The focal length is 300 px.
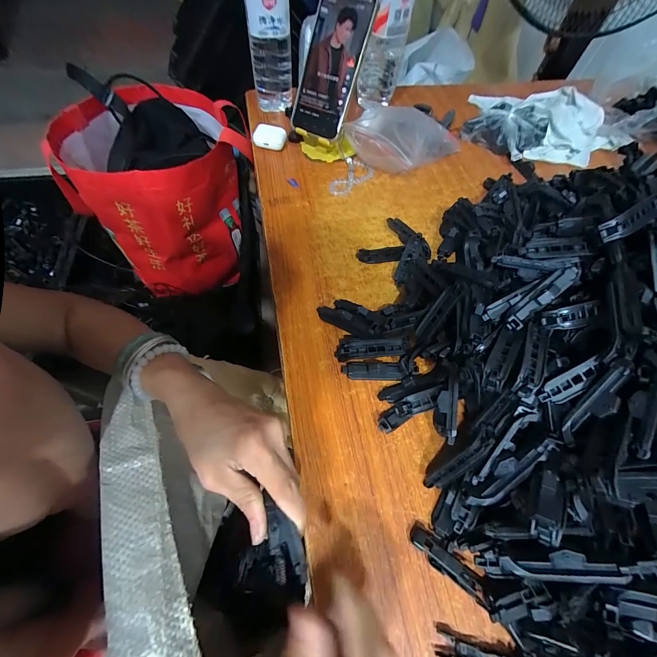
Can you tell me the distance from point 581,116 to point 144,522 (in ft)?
2.79

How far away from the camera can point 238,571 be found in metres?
0.37

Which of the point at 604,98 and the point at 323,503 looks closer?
the point at 323,503

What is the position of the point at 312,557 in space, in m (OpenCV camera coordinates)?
(-0.013, 0.181, 0.235)

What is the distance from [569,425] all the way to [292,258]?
0.32 metres

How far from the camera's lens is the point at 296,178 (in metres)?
0.44

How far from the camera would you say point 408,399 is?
27.8 centimetres

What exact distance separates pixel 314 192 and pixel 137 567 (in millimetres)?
461

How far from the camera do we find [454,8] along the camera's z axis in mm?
1130

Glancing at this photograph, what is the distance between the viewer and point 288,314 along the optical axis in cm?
34.1

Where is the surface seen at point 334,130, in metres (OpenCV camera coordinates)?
(0.008, -0.290, 0.438)

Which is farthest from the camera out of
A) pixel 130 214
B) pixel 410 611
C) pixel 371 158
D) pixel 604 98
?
pixel 604 98

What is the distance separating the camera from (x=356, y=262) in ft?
1.25

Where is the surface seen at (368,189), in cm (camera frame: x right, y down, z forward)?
(6.0, -20.8, 44.7)

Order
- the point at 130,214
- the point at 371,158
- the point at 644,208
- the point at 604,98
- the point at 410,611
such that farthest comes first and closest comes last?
1. the point at 604,98
2. the point at 130,214
3. the point at 371,158
4. the point at 644,208
5. the point at 410,611

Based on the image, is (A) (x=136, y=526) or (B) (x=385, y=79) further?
(B) (x=385, y=79)

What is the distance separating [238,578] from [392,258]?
44.4cm

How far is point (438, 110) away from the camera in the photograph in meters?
0.60

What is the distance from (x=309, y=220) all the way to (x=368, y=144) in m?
0.15

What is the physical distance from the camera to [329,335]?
1.081ft

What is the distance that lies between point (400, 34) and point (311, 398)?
0.57 m

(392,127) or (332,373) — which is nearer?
(332,373)

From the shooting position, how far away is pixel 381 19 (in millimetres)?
453
